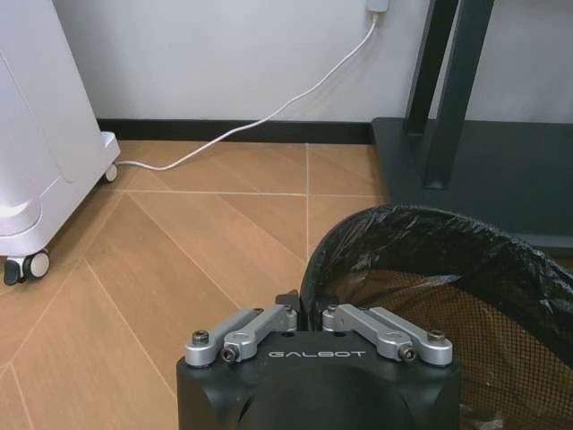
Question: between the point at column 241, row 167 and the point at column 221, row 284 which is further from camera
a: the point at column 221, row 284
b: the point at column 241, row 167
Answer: b: the point at column 241, row 167

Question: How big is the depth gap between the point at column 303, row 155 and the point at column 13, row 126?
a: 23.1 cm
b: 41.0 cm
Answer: b: 41.0 cm

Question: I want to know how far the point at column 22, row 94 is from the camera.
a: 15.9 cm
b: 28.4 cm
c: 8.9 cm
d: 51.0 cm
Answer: d: 51.0 cm

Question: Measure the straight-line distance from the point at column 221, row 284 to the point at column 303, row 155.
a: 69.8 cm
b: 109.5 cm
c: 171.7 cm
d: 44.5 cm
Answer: d: 44.5 cm

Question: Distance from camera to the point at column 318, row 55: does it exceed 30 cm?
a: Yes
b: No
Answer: a: Yes

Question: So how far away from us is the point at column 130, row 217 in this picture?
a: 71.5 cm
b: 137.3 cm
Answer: a: 71.5 cm

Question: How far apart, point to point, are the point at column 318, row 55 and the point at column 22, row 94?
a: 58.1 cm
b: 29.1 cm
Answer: a: 58.1 cm

